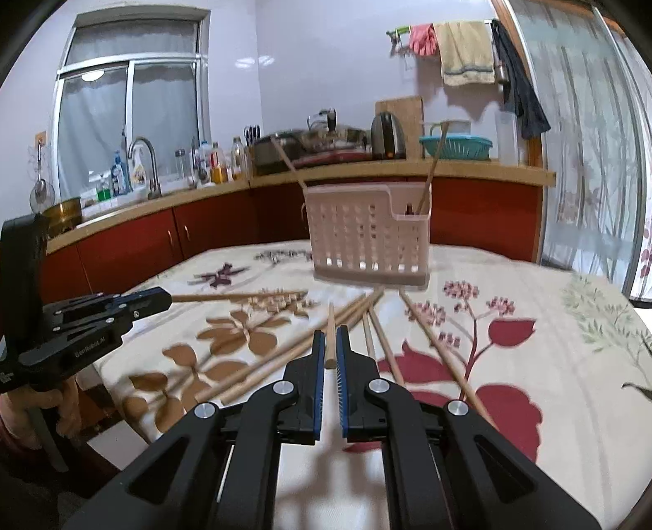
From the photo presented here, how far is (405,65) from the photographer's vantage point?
3.080 feet

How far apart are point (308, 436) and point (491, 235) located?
0.660 meters

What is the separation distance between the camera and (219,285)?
0.437 meters

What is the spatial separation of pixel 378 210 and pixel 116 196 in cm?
141.2

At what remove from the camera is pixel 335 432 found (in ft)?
0.509

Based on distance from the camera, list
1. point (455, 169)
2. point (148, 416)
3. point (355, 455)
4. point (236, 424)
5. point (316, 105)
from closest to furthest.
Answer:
1. point (236, 424)
2. point (355, 455)
3. point (148, 416)
4. point (455, 169)
5. point (316, 105)

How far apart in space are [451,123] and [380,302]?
885mm

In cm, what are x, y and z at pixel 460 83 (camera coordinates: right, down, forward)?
(58.0, -79.8, 77.8)

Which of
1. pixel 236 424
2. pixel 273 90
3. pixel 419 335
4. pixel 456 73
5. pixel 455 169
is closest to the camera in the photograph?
pixel 236 424

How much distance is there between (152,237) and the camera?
0.768 metres

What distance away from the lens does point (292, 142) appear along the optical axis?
45.32 inches

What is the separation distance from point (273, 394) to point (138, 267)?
93.6 centimetres

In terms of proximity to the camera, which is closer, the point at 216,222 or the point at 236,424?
the point at 236,424

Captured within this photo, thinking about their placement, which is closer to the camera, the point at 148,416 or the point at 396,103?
the point at 148,416

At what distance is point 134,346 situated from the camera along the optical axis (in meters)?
0.264

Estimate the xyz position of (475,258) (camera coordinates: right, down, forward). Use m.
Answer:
(0.304, -0.016, 0.452)

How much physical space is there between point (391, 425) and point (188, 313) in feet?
1.217

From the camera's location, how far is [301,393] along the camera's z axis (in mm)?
74

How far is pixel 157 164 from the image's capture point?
1299mm

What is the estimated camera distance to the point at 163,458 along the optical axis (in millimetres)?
39

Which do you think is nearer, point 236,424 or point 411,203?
point 236,424

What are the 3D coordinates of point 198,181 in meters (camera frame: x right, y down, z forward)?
(-0.740, -0.493, 1.289)

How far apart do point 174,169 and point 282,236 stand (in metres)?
1.033
